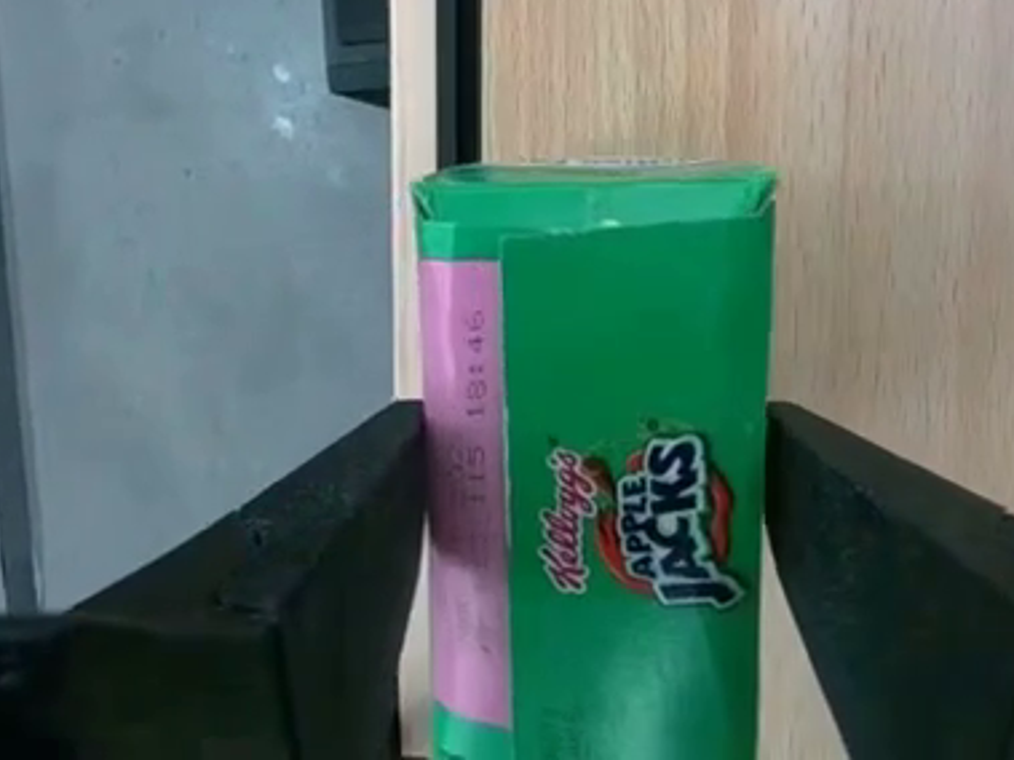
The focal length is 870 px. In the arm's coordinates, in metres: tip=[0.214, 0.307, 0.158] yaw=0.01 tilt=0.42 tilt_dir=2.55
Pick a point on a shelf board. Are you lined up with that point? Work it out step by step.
Shelf board: pixel (991, 199)
Going straight down, the gripper lands at: (596, 437)
Offset right in the image ~ 0.059 m
Offset up in the image ~ 0.028 m
Image right, in the arm's axes = (cos(yaw), sin(yaw)) = (cos(0.01), sin(0.01)) = (1.000, 0.010)
Image up, in the arm's axes = (-sin(yaw), cos(yaw)) = (-0.010, 1.000)
Move = offset right * image right + offset up * image up = 0.059 * (1.000, 0.010) + 0.028 * (-0.010, 1.000) = (0.059, 0.029) m
New position = tip + move = (0.214, 0.307) + (0.059, 0.029) = (0.273, 0.336) m
Length of the move = sqrt(0.059**2 + 0.029**2) = 0.066 m
Lined up (within 0.02 m)? 0.066 >= 0.02, so no
